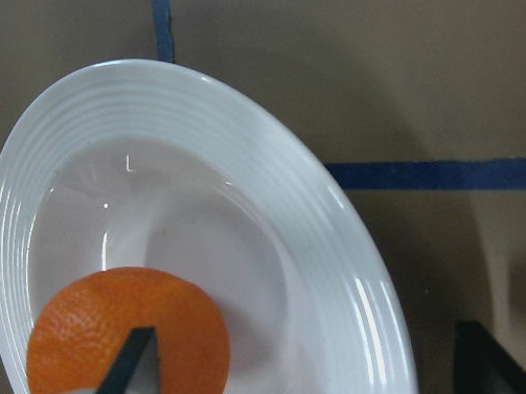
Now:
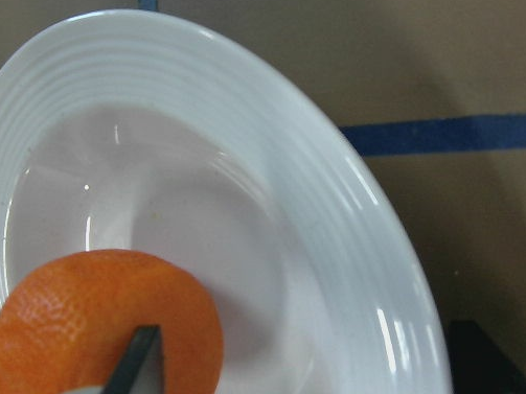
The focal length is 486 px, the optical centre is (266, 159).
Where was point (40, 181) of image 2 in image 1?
[63, 199]
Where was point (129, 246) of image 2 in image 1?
[143, 260]
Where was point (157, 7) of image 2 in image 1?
[173, 50]
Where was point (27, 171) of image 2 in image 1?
[52, 191]
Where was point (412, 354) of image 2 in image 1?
[385, 360]
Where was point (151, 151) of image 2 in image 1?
[165, 177]
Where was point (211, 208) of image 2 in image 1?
[217, 229]
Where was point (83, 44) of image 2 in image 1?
[109, 85]
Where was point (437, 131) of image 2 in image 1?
[412, 171]
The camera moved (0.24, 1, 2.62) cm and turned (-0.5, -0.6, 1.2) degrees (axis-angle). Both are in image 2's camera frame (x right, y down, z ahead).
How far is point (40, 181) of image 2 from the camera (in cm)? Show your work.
Same point in image 1: (63, 199)
Lens distortion: small
With the camera's turn undone = (63, 199) rotated by (0.5, 0.6, -1.2) degrees = (70, 199)
Parallax in x = 70 − 40 = 30 px
Pixels from centre = 70 − 266 = -196 px
Depth = (focal length × move right − pixels from centre × move ahead) / parallax = (486 × 0.24 − (-196) × 2.62) / 30 = (116.64 − (-513.52)) / 30 = 630.16 / 30 = 21.0 cm
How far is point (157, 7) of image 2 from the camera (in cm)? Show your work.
Same point in image 1: (173, 50)
Lens distortion: small
With the camera's turn undone = (173, 50) rotated by (0.5, 0.6, -1.2) degrees = (176, 48)
Parallax in y = 48 − 7 = 41 px
Pixels from centre = 48 − 159 = -111 px
Depth = (focal length × move down − pixels from centre × move ahead) / parallax = (486 × 1 − (-111) × 2.62) / 41 = (486 − (-290.82)) / 41 = 776.82 / 41 = 18.9 cm
